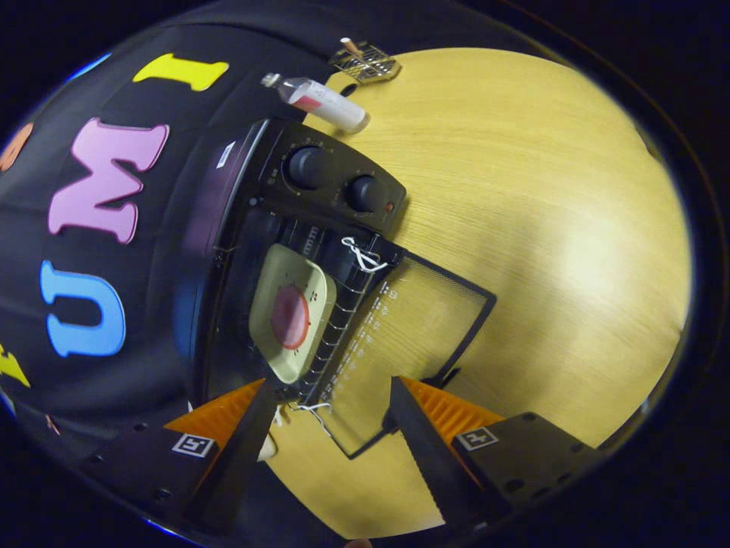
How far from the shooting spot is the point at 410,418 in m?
0.102

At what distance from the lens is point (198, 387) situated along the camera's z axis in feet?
0.598

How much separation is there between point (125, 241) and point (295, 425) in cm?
64.6

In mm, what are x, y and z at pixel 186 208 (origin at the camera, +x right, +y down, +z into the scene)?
(-447, -203, 499)

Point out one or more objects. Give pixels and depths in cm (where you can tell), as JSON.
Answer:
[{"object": "table", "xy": [557, 228]}, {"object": "black toaster oven", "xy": [291, 228]}, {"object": "wire rack", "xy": [341, 317]}, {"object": "pale square plate", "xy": [291, 319], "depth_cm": 26.4}, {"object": "white bottle", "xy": [321, 99], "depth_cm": 27.2}, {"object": "small wire basket", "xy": [366, 62]}]

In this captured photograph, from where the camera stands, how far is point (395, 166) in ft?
1.027

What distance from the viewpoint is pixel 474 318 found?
230 millimetres

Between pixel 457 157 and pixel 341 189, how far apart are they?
0.161 m

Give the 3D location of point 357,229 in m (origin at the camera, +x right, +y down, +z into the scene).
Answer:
(-0.006, -0.051, 0.243)

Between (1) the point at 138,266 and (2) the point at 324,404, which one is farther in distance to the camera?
(1) the point at 138,266

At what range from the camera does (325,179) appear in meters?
0.175

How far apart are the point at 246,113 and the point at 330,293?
65.2 cm

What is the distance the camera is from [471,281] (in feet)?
0.779

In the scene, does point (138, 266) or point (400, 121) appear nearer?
point (400, 121)

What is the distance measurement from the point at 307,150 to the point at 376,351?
264mm

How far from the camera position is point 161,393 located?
1.844ft

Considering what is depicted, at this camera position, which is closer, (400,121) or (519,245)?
(519,245)

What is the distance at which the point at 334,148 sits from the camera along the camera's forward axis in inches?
6.94
